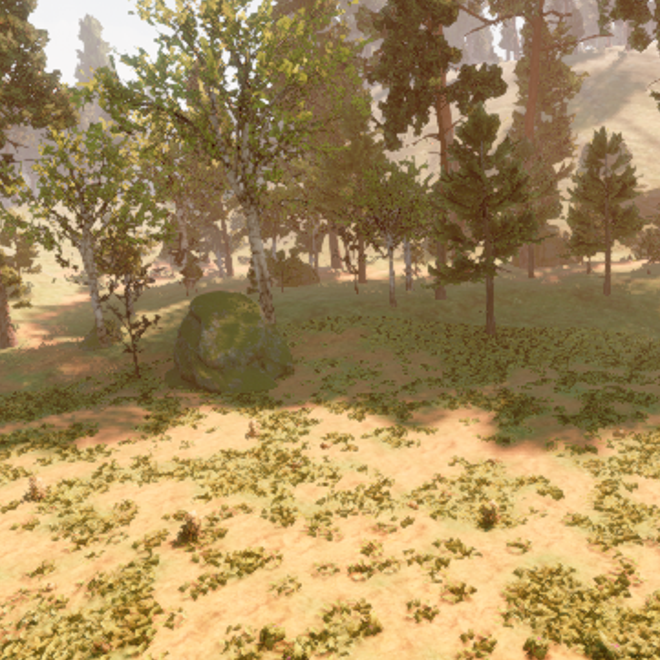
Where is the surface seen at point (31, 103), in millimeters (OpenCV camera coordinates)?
(-20493, -15823, 41785)

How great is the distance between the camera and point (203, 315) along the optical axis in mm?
35633

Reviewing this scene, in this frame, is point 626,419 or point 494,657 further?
point 626,419

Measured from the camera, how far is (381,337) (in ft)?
123

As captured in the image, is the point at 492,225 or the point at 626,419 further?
the point at 492,225

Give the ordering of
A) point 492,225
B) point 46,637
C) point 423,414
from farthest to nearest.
point 492,225 → point 423,414 → point 46,637

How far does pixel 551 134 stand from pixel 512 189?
90.4ft

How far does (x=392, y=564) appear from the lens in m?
16.1

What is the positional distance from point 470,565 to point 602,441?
10.2 m

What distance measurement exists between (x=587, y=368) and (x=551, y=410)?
7543mm

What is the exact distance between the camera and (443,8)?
1443 inches

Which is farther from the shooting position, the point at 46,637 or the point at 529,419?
the point at 529,419

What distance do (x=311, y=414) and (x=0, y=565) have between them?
14186mm

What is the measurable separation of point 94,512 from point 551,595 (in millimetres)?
13989

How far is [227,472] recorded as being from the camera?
21940 millimetres

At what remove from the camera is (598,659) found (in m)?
11.9

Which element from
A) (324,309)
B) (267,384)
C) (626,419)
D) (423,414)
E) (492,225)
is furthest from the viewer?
(324,309)

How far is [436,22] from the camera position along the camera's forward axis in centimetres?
3786

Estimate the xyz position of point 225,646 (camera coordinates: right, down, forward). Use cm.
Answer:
(-223, 693, 1330)

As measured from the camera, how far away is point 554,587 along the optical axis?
1445 centimetres

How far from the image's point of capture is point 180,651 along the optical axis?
13239 mm

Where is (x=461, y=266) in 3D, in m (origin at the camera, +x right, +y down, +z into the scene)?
(7.70, -3.73, 33.14)

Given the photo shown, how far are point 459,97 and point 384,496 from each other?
25.7 metres
